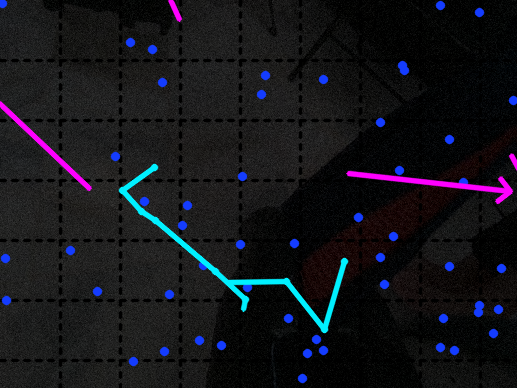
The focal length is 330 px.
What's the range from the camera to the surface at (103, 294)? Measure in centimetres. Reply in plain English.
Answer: Approximately 67.6 centimeters.
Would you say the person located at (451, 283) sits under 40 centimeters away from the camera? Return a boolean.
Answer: false
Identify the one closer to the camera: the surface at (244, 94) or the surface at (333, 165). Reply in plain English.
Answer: Going with the surface at (333, 165).
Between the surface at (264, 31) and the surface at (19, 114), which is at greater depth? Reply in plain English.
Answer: The farther one is the surface at (264, 31).
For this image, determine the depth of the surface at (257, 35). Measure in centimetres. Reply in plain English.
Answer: Around 118.3 centimeters.
